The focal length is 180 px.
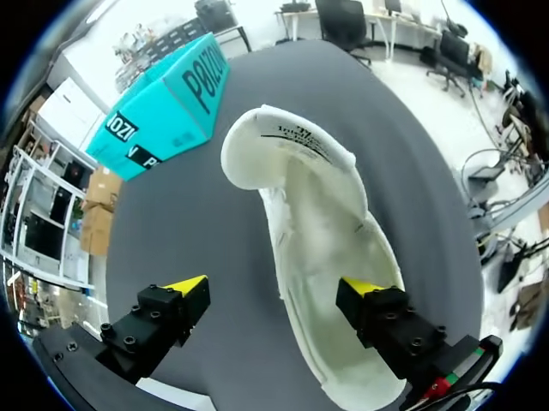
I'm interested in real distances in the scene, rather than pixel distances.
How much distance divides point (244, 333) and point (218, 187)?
8.01 inches

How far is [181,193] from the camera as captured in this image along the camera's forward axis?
0.275 m

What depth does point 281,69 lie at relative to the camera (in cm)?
36.6

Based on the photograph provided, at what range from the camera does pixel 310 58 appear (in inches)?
14.62

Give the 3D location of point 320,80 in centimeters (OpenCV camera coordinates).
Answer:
(9.9, -28.5, 31.3)

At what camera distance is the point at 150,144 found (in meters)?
0.271

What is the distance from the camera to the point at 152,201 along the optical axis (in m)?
0.292

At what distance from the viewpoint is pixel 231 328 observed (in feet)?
0.586

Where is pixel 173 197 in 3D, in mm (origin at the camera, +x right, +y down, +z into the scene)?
(-175, -22, 277)

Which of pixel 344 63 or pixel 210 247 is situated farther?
pixel 344 63

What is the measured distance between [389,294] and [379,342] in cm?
2.4

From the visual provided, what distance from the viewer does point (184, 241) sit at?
239mm

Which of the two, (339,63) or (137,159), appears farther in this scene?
(339,63)

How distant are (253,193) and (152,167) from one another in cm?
27.4

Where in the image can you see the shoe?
(317, 215)

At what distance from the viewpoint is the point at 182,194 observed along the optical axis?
0.274 metres

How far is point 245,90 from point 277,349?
0.485m

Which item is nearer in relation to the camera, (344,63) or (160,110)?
(160,110)
